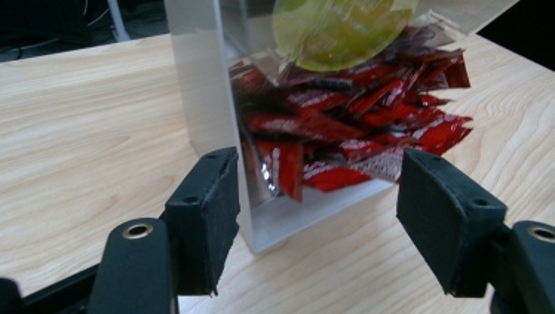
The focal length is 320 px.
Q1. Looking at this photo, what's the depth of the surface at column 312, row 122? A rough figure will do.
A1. 14 cm.

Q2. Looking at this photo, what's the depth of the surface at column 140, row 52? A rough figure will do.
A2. 38 cm.

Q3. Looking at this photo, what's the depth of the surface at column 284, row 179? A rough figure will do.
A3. 15 cm.

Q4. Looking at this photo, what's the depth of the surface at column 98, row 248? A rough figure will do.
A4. 21 cm.

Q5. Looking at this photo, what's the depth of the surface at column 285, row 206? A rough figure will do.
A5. 24 cm.

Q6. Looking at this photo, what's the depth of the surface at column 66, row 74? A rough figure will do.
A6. 34 cm.

